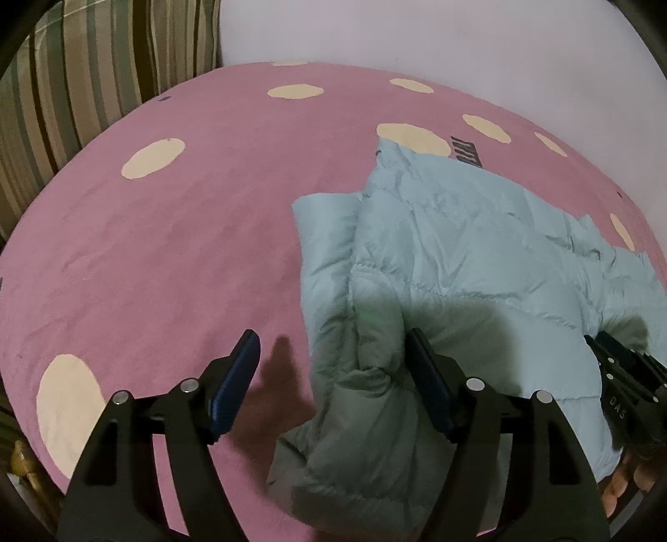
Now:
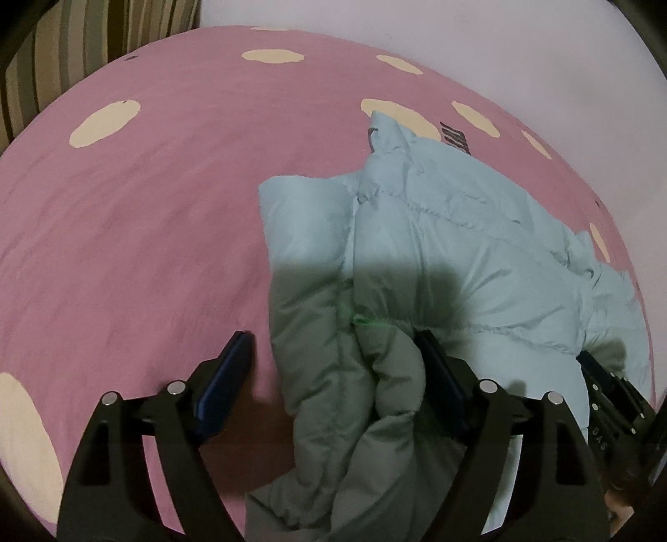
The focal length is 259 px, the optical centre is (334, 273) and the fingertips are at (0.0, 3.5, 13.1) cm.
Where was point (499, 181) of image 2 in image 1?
[494, 182]
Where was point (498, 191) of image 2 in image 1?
[494, 191]
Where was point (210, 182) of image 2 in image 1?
[253, 204]
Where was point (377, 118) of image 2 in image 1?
[381, 142]
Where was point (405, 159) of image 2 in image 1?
[405, 173]
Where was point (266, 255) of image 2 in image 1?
[300, 254]
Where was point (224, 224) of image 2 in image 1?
[267, 234]
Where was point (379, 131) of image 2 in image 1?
[383, 152]
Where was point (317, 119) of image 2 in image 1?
[338, 147]
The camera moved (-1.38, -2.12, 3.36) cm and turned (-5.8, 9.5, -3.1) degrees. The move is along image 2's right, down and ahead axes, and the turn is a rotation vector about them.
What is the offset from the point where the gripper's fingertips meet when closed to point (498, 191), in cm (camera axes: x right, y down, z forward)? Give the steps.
In image 1: (494, 191)
Lens distortion: large, but it has little effect on this depth
Without the rotation = (494, 191) rotated by (5.8, -9.5, 3.1) degrees = (449, 177)
Parallax in x = 449 − 498 = -49 px
Pixels from centre = 449 − 334 = 115 px
Depth = (focal length × move right − pixels from centre × move ahead) / parallax = (259 × (-1.38) − 115 × 3.36) / (-49) = (-357.42 − 386.4) / (-49) = -743.82 / (-49) = 15.2 cm
Right of the camera ≈ 11.9 cm
Down from the camera ≈ -5.9 cm
From the fingertips = (right, down, depth) − fingertips = (11.9, -5.9, 15.2) − (0.0, 3.5, 13.1) = (11.9, -9.4, 2.1) cm
Between the fingers? no
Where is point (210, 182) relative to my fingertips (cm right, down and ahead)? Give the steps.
In image 1: (253, 204)
Lens distortion: too large to triangulate
Depth ≈ 15.2 cm
Right of the camera ≈ -8.3 cm
Down from the camera ≈ -6.1 cm
From the fingertips = (right, down, depth) − fingertips = (-8.3, -6.1, 15.2) − (0.0, 3.5, 13.1) = (-8.3, -9.6, 2.1) cm
Between the fingers? no
